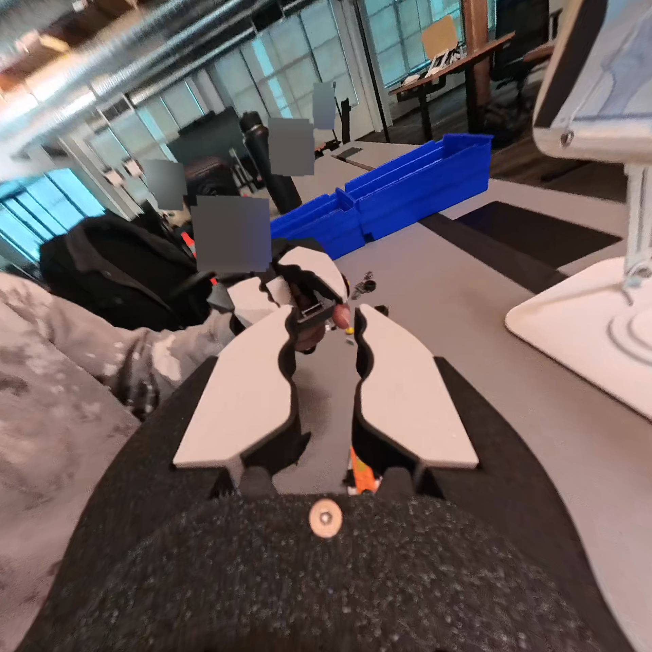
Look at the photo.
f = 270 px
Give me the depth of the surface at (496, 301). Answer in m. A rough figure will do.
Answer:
It's roughly 0.35 m from the lens.
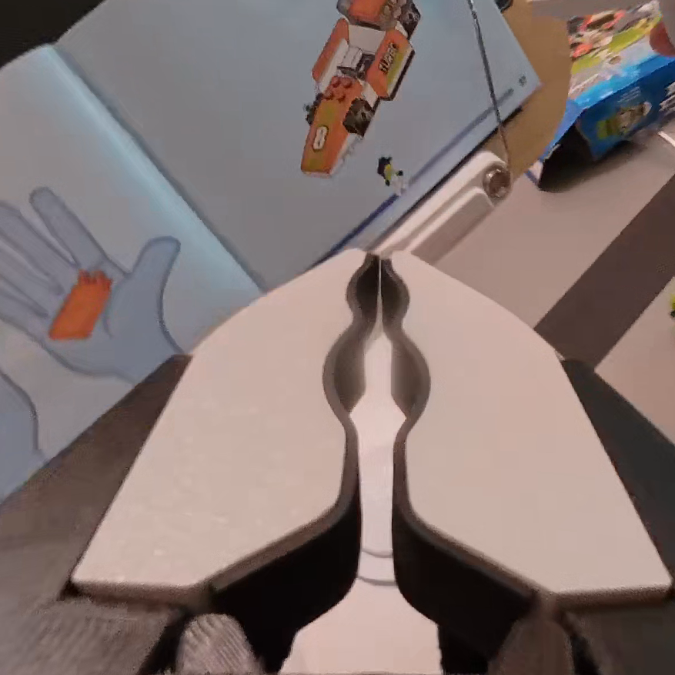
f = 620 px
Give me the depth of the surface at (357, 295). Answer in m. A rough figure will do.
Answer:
It's roughly 0.11 m from the lens.
